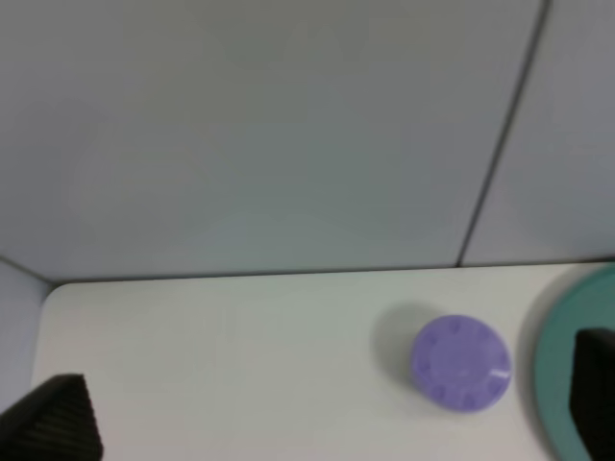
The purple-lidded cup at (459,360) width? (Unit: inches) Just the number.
2.8
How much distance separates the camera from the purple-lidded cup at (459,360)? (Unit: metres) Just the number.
0.427
